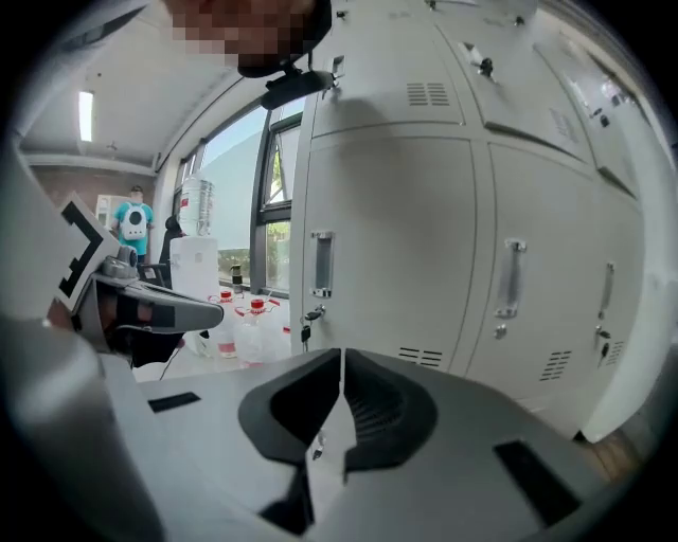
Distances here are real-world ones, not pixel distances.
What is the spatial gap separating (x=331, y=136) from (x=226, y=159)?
1991mm

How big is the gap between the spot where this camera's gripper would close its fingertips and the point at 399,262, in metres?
0.16

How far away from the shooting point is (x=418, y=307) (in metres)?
0.21

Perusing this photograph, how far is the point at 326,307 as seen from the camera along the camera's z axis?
10.38 inches

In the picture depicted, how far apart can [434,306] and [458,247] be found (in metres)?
0.09

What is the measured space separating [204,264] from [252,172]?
2.956ft

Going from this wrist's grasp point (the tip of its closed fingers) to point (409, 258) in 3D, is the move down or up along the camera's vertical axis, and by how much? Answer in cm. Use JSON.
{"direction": "up", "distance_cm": 7.1}

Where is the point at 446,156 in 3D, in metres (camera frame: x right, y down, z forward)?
(0.149, -0.165, 0.175)

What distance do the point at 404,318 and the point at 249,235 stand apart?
1429 mm

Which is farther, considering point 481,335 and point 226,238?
point 226,238

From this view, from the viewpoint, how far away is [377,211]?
0.22 m

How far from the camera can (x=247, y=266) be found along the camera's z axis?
131.6 centimetres

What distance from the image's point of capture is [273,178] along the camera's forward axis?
1.17 metres

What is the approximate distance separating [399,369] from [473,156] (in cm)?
28.3

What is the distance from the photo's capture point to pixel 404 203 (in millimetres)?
207

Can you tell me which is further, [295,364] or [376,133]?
[376,133]

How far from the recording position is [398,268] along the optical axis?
218mm

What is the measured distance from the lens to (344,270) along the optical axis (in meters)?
0.25

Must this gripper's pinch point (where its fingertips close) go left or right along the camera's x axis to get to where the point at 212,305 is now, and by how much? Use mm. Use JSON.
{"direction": "left", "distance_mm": 122}

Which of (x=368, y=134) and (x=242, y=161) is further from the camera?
(x=242, y=161)

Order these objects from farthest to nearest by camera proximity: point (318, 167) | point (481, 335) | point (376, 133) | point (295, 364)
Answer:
point (318, 167) > point (376, 133) > point (481, 335) > point (295, 364)

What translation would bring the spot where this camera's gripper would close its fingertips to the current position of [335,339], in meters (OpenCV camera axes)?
(-0.005, 0.064, 0.157)

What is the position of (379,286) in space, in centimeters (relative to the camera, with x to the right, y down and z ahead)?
(5.5, 2.2, 23.0)

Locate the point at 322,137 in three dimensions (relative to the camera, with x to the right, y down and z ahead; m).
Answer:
(-0.035, -0.241, 0.236)

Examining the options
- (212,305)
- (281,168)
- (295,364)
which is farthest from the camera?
(281,168)

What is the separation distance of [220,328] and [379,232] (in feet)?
3.12

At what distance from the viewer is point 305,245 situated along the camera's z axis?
267 millimetres
